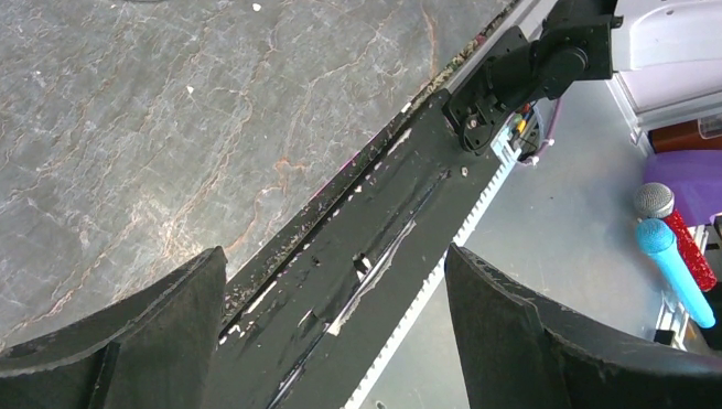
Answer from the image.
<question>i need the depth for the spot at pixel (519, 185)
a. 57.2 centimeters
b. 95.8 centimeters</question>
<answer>a. 57.2 centimeters</answer>
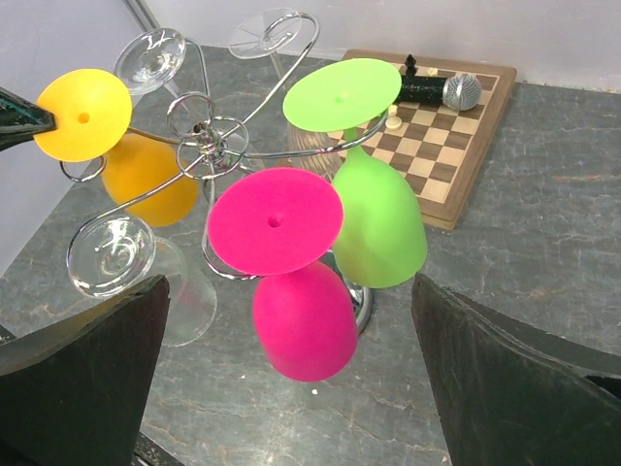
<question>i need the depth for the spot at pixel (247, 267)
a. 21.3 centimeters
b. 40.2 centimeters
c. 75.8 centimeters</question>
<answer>a. 21.3 centimeters</answer>
